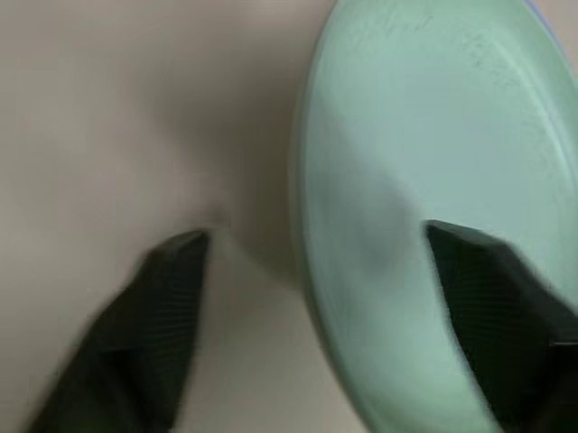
deeper of the spot at (384, 55) and the spot at (530, 303): the spot at (384, 55)
depth reading for the spot at (425, 89): 0.150 metres
d(the spot at (349, 131), the spot at (530, 303)): 0.078 metres
the spot at (389, 101) depth value: 0.137 metres
viewer distance to the spot at (546, 50): 0.182 metres
